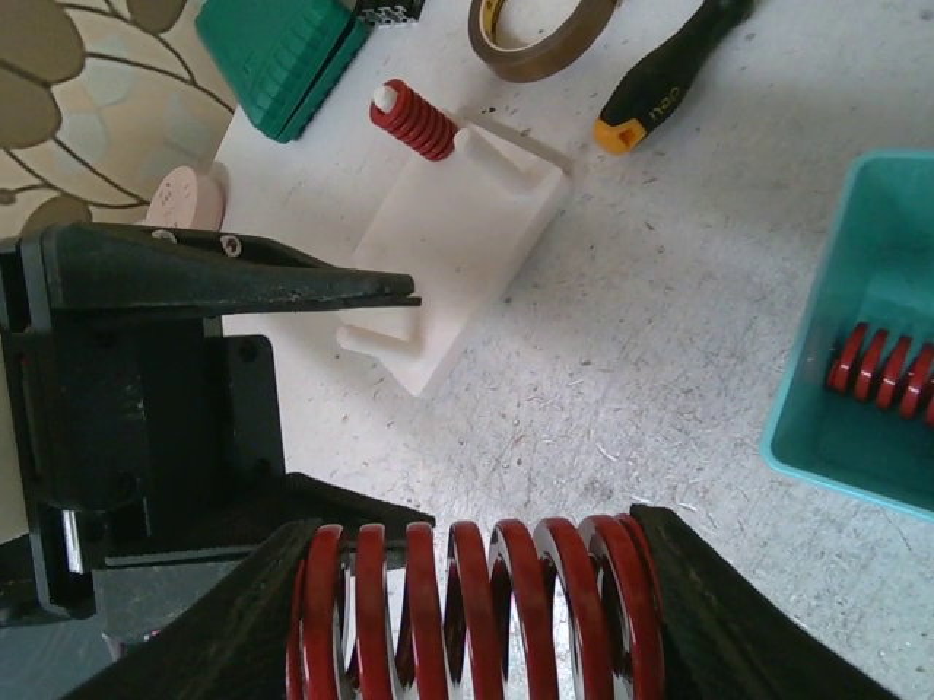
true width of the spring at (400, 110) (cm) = 3
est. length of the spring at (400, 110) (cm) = 6
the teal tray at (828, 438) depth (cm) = 23
